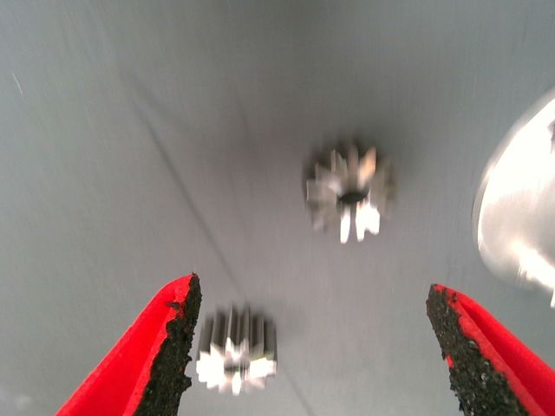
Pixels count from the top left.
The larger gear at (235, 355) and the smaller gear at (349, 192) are 12.0 centimeters apart.
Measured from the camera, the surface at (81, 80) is 14.4 centimeters away.
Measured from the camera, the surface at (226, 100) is 15.3 centimeters away.
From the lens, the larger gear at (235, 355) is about 20.7 centimeters away.
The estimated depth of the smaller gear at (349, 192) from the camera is 18.2 centimeters.
